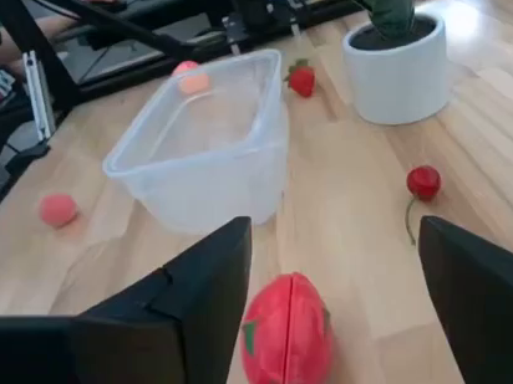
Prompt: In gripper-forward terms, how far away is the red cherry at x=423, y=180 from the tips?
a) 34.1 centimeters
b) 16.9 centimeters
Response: b) 16.9 centimeters

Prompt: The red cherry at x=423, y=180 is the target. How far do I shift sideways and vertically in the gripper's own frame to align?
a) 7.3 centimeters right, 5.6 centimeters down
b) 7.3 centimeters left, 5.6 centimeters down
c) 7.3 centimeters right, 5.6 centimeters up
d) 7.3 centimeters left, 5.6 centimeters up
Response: a) 7.3 centimeters right, 5.6 centimeters down

